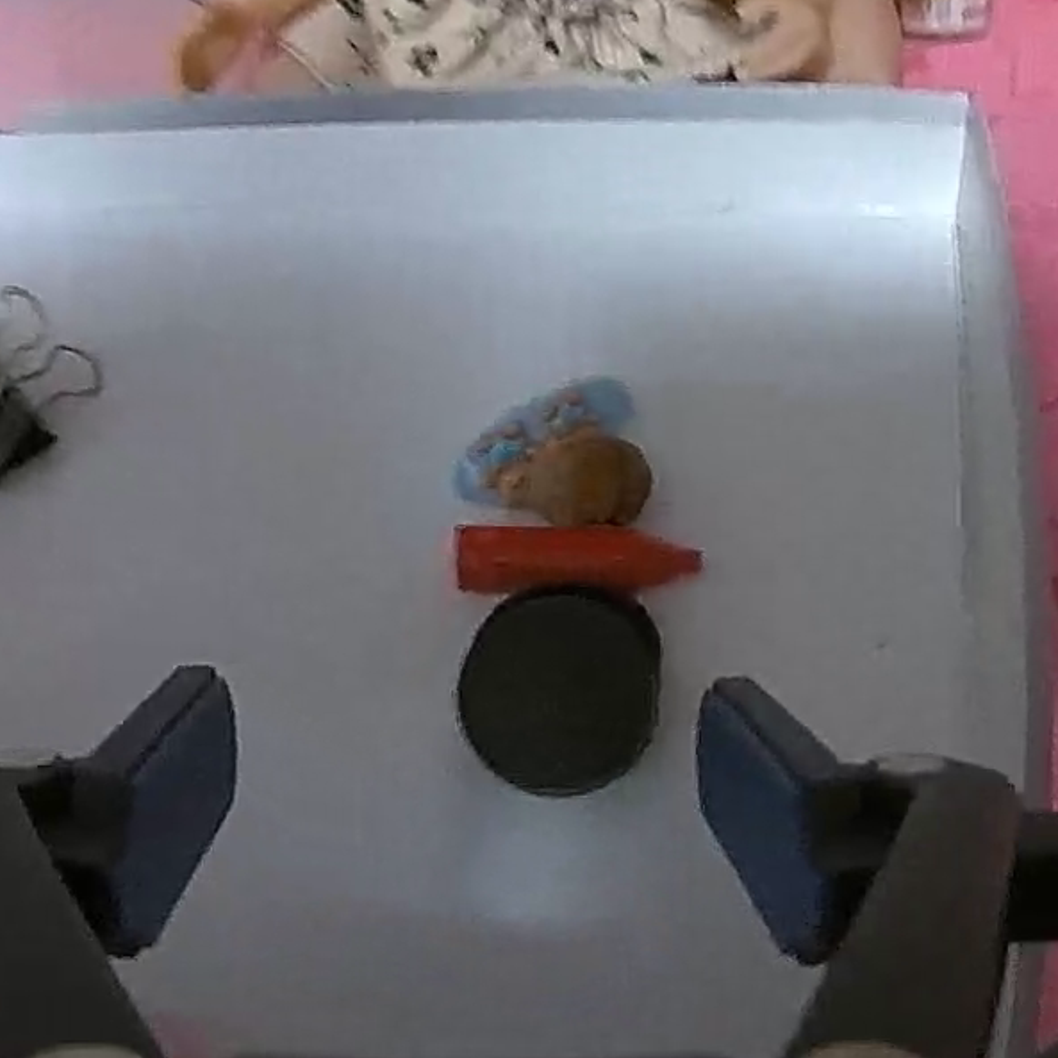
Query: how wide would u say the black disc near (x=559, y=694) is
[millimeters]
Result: 34mm.
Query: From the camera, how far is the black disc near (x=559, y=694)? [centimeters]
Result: 22cm.
